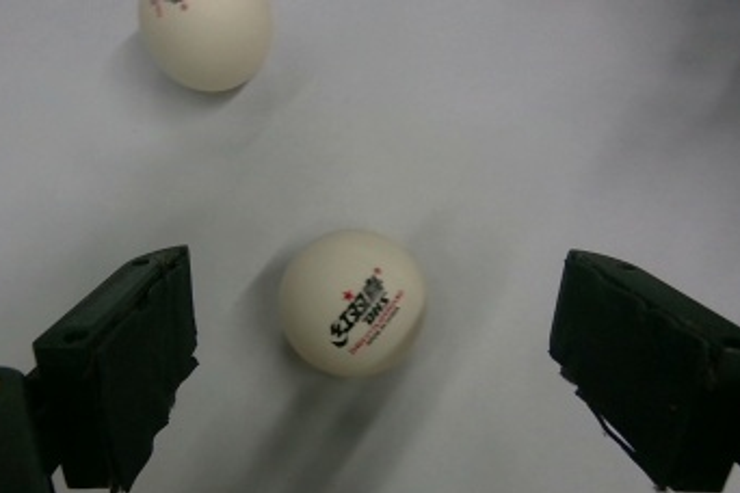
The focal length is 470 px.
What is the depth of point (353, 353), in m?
0.114
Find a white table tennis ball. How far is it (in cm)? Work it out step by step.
Location: (351, 286)
Edges: (280, 303), (425, 303)
Size in pixels = 425 - 280 = 145 px
True size ≈ 3.7 cm
Distance from the camera = focal length * true size / size in pixels = 470 * 3.7 / 145 = 12.0 cm
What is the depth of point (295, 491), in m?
0.135
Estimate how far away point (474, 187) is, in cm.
16.7
